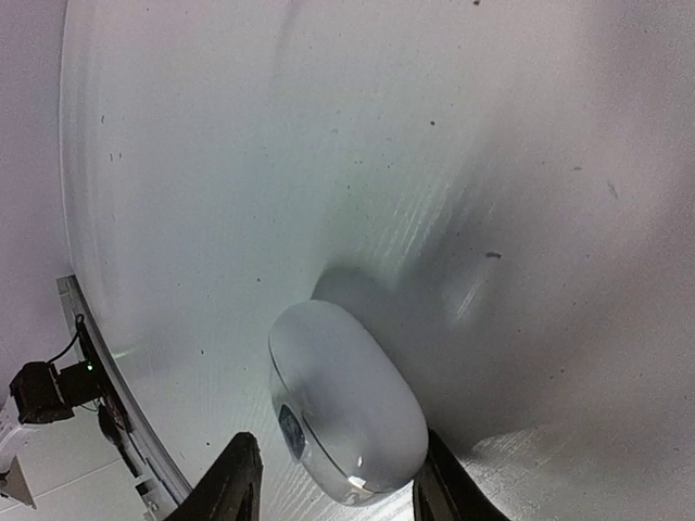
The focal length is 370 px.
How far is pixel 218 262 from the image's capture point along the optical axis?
0.14 m

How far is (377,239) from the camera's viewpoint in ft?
0.29

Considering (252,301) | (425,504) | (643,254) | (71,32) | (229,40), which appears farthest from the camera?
(71,32)

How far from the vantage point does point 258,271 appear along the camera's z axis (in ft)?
0.41

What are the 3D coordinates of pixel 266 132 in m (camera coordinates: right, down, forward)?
(-0.022, -0.038, 0.105)

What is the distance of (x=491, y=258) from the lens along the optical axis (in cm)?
7.0

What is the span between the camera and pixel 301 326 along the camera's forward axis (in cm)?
8.8

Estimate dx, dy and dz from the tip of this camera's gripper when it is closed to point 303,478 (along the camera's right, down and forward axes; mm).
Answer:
(-16, 44, 53)

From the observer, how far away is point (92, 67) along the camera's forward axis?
0.767 feet

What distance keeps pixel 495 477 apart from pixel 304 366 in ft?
0.19

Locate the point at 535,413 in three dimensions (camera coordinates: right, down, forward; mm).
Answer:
(43, 33, 70)

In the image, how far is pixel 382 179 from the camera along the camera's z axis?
83mm

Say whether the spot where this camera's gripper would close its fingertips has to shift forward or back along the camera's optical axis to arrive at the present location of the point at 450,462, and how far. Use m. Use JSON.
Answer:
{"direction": "back", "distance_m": 0.020}

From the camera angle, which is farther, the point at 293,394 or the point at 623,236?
the point at 293,394

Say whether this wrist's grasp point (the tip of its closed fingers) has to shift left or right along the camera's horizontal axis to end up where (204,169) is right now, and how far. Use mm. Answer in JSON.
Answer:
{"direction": "left", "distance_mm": 51}

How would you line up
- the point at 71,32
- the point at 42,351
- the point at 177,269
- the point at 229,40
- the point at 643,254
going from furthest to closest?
the point at 42,351
the point at 71,32
the point at 177,269
the point at 229,40
the point at 643,254

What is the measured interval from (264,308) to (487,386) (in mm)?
80

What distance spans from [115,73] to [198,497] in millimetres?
245

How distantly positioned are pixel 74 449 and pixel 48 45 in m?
1.80

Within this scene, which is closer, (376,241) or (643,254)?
(643,254)

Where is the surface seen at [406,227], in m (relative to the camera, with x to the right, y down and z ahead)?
(0.015, -0.008, 0.082)

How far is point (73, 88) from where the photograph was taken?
0.30 meters

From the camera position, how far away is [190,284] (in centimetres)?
17.0

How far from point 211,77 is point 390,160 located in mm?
83

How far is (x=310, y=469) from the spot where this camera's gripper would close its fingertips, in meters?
0.01

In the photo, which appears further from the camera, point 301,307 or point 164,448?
point 164,448

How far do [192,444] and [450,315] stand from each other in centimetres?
26.8
